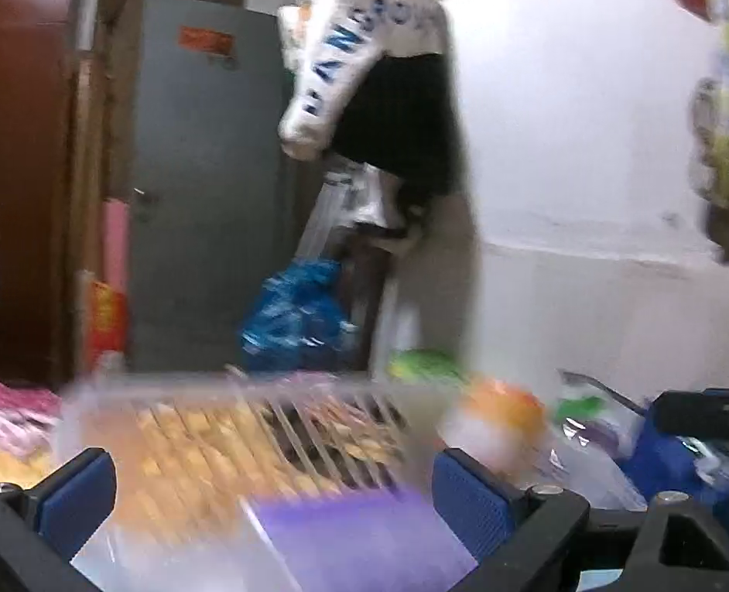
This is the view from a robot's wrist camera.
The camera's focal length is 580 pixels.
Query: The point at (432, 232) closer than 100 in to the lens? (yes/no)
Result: yes
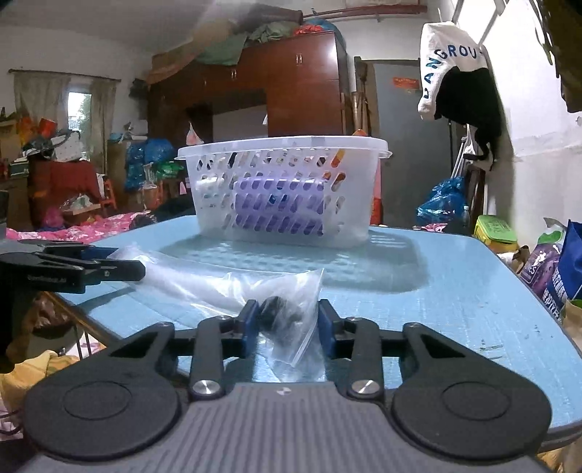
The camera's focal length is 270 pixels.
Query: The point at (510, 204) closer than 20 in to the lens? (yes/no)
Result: no
